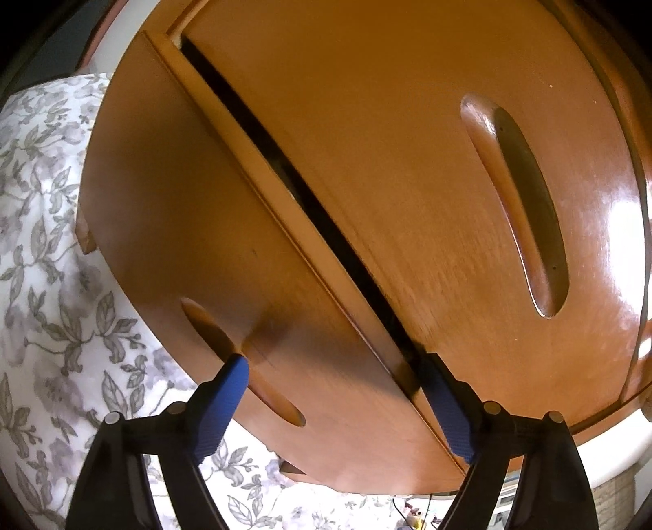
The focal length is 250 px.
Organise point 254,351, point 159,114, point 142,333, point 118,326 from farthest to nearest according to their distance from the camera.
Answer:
point 142,333 → point 118,326 → point 254,351 → point 159,114

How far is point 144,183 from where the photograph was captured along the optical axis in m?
0.079

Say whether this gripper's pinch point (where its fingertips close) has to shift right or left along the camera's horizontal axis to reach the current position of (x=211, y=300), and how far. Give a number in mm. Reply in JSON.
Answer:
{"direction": "left", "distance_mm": 52}

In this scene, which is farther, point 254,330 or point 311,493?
point 311,493

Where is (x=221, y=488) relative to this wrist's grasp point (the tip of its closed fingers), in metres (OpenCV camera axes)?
(-0.125, 0.193, 0.067)

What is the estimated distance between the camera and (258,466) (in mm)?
247

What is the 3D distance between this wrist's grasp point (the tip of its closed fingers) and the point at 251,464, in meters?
0.236

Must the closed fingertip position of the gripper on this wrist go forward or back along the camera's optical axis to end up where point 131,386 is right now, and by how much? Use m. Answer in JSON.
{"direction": "forward", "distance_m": 0.050}

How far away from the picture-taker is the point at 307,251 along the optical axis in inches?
2.92

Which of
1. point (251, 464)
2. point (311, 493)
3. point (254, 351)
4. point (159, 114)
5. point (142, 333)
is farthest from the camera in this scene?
point (311, 493)

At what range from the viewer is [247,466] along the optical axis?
0.777ft

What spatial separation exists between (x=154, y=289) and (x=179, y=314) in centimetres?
2.0

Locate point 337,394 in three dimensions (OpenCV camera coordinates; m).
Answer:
(0.003, 0.048, 0.105)

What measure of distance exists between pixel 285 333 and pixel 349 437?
8.0cm

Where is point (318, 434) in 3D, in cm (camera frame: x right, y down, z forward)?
(-0.7, 8.9, 13.4)

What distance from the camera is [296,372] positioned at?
105mm

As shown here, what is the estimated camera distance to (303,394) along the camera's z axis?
0.112m

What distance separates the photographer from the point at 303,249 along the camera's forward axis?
7.4 centimetres

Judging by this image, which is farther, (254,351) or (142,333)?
(142,333)

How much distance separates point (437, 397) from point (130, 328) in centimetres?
28.3

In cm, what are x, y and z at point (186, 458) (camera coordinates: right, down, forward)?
(-3.8, 4.5, 4.6)

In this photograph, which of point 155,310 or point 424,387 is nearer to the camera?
point 424,387

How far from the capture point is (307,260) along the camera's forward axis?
7.5 cm

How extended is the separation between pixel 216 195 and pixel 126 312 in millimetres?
235

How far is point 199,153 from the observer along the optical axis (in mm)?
66

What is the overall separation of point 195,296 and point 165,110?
8.1cm
